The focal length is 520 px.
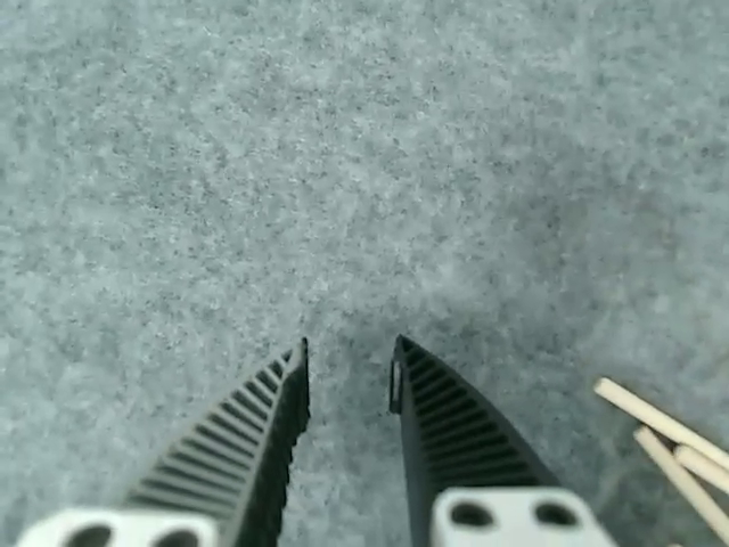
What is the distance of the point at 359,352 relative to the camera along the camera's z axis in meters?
0.155

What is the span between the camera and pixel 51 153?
6.06 inches

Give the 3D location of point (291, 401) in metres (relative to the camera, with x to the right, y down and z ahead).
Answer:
(-0.014, 0.029, 0.110)

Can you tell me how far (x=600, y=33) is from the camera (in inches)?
6.04

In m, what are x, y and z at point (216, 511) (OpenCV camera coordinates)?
(-0.020, 0.035, 0.076)

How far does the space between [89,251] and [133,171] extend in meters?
0.027

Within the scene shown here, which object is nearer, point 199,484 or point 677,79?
point 199,484

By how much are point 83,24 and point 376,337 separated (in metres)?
0.127

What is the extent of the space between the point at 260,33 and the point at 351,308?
0.085 meters

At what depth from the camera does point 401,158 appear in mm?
154

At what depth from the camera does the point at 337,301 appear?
0.155 meters

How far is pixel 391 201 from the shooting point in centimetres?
15.4

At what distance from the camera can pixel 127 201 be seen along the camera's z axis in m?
0.154

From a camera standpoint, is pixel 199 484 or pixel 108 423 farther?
pixel 108 423

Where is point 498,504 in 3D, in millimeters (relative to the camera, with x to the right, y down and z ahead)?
(19, 32, 71)

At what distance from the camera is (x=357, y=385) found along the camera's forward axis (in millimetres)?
155

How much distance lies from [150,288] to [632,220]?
0.145 m

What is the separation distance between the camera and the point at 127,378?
155 millimetres

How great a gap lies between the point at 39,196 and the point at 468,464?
14.2 cm

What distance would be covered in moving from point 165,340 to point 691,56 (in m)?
0.178
